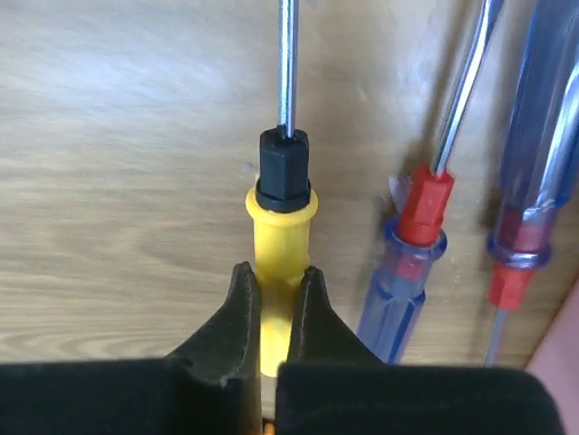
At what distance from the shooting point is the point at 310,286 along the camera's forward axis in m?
0.124

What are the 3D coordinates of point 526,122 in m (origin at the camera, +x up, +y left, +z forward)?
(0.025, -0.062, 0.114)

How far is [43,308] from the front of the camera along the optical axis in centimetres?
20.2

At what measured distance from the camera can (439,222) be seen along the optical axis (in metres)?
0.134

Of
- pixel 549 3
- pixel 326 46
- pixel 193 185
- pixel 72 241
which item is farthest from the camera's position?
pixel 72 241

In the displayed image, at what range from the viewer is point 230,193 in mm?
153

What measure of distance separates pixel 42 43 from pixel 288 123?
77 mm

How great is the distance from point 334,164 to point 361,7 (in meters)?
0.047

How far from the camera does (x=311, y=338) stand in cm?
8.8

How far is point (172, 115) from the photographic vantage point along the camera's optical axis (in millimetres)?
137

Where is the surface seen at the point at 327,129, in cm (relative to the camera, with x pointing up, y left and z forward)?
(2.6, -1.2, 13.4)

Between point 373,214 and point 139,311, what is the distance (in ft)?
0.367

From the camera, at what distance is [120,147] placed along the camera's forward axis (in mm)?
146

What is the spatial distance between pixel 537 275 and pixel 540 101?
0.078m

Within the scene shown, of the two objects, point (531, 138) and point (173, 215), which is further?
point (173, 215)

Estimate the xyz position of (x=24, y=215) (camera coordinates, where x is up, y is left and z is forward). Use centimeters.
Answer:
(0.1, 9.9, 16.8)

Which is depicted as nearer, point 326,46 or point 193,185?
point 326,46

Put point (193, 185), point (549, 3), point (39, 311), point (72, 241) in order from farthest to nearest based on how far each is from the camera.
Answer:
1. point (39, 311)
2. point (72, 241)
3. point (193, 185)
4. point (549, 3)

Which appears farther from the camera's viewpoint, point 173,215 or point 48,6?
point 173,215

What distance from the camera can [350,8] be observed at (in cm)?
11.3

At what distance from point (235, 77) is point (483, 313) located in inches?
5.13

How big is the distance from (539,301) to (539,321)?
1.2cm

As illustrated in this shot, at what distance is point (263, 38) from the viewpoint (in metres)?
0.120
